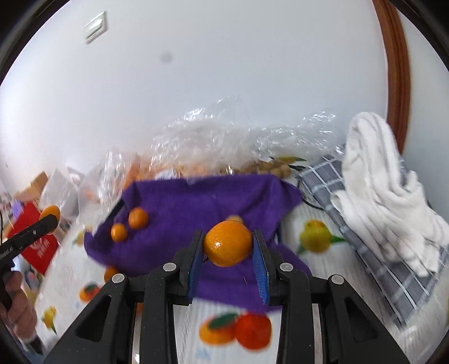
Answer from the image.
the larger orange seen at column 228, row 243 span across (centimetres) ... 3
farther from viewpoint the grey checked cloth vs the purple towel seen at column 178, row 206 ... purple towel
the larger orange seen at column 228, row 243 camera depth (centimetres) ... 10
